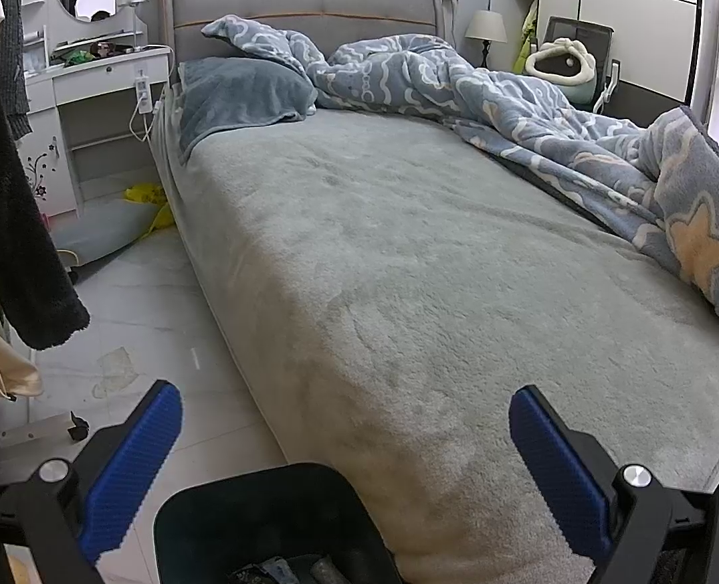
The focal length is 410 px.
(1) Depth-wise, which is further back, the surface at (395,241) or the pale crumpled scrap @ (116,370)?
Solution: Probably the pale crumpled scrap @ (116,370).
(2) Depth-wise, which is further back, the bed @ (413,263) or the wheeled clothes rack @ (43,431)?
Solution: Probably the wheeled clothes rack.
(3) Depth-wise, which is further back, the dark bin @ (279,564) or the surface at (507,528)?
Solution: Probably the dark bin @ (279,564).
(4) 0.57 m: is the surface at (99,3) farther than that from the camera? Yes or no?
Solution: Yes.
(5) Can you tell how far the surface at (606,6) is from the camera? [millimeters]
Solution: The surface at (606,6) sits about 1608 mm away.
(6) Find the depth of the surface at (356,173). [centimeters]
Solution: Looks like 70.8 cm.
